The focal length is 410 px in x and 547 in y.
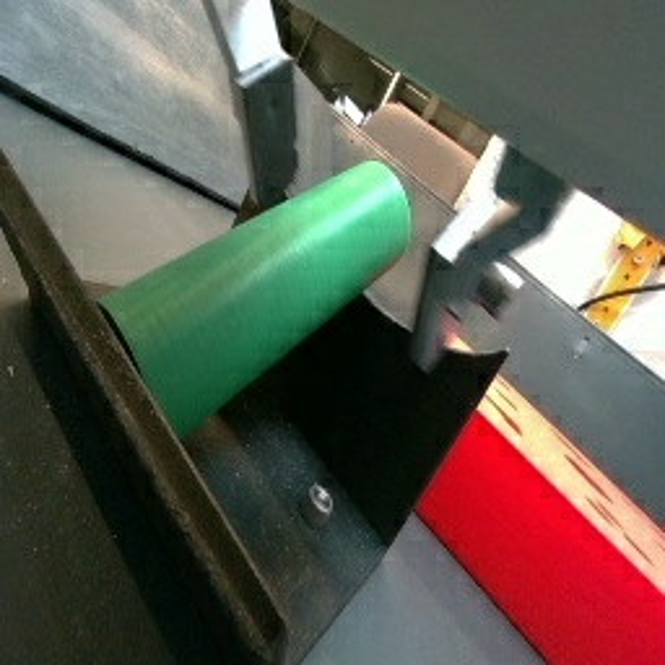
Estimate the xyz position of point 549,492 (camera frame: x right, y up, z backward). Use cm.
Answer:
(9.8, -5.2, -17.6)

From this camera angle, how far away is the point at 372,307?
15.3 centimetres

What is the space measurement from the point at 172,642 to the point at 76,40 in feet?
1.034

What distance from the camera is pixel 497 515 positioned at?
0.603 ft

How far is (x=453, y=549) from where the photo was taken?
0.192 metres

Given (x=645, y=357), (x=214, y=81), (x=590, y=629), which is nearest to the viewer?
(x=590, y=629)

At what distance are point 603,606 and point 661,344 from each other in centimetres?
47.0

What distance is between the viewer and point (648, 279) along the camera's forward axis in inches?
20.73

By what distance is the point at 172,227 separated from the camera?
0.266 meters

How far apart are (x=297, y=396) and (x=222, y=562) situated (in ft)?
0.345

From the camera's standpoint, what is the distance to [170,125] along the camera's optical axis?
34.7cm

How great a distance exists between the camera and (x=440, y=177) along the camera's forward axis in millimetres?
1257

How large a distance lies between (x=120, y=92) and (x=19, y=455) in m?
0.282

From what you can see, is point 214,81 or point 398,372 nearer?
point 398,372

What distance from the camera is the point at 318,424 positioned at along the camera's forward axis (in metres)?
0.161

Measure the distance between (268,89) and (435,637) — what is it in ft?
0.511

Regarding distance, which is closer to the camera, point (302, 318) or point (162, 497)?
point (162, 497)

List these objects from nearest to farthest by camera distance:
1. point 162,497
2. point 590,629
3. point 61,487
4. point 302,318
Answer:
point 162,497
point 61,487
point 302,318
point 590,629

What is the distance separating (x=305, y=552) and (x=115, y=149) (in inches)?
11.22

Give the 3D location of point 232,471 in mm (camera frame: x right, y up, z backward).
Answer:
(-28, -32, -124)

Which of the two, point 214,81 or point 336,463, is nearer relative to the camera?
point 336,463

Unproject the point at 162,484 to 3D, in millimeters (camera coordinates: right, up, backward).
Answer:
(-26, -18, -65)

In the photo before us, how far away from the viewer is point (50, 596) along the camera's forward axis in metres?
0.076
